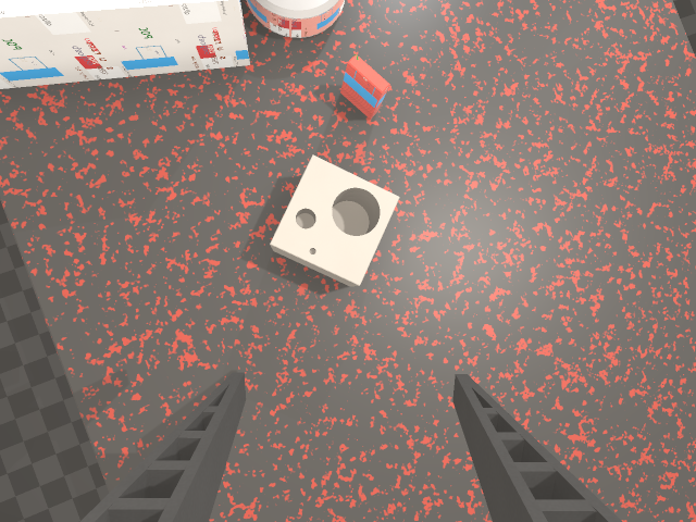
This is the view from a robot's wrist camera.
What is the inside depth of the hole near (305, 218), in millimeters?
19

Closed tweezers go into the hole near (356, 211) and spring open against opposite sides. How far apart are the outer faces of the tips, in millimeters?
35

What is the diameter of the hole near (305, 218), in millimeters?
14

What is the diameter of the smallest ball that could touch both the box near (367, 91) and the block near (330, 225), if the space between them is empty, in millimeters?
66

